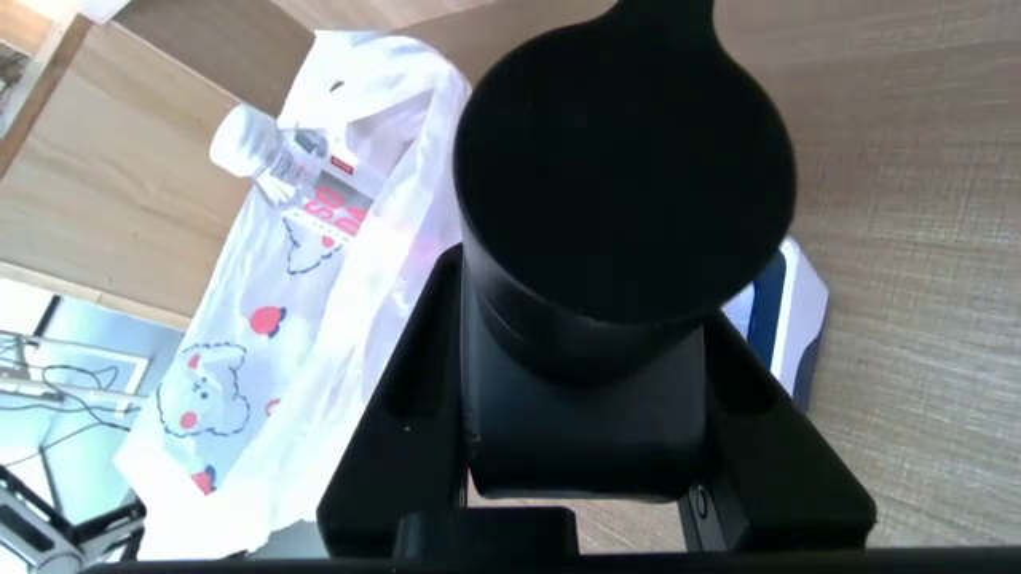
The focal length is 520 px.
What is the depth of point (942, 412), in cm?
20.7
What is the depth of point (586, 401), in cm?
7.8
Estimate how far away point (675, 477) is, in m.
0.079
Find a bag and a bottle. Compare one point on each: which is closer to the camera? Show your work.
Bag: at (193, 447), depth ≈ 36.9 cm
Bottle: at (278, 157), depth ≈ 29.8 cm
Depths: 29.8 < 36.9
Closer to the camera: bottle
